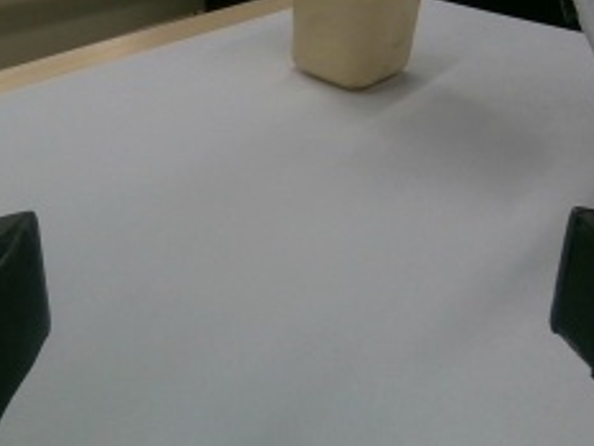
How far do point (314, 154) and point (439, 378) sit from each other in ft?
0.585

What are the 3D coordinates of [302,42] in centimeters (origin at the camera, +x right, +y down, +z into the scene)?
(0.3, -14.7, 44.4)

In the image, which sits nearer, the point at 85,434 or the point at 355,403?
the point at 85,434

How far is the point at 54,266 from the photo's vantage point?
10.48 inches

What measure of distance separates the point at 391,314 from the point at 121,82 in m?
0.306

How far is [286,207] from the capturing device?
317 millimetres

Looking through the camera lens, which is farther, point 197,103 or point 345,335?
point 197,103

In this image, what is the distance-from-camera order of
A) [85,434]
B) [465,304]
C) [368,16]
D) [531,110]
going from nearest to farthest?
[85,434] → [465,304] → [368,16] → [531,110]

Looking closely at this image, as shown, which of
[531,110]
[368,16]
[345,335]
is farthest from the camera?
[531,110]

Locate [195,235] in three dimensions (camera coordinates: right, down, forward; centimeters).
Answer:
(-5.5, 0.7, 29.2)

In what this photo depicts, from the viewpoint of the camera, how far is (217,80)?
1.485 feet

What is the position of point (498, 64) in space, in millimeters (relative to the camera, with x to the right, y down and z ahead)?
(178, -141, 503)

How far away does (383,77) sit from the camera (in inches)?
18.01

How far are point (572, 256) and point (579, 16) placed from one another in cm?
20.8

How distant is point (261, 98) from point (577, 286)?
0.363 m

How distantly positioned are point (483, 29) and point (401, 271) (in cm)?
39.5

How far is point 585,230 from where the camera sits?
8.8 cm

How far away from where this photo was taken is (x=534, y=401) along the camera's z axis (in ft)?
0.743

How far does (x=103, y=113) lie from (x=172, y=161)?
9.0 cm

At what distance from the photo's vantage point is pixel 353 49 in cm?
42.1

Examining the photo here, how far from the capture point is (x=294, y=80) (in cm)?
45.9

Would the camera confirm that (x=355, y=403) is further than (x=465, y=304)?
No

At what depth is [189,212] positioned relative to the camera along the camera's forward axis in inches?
12.07
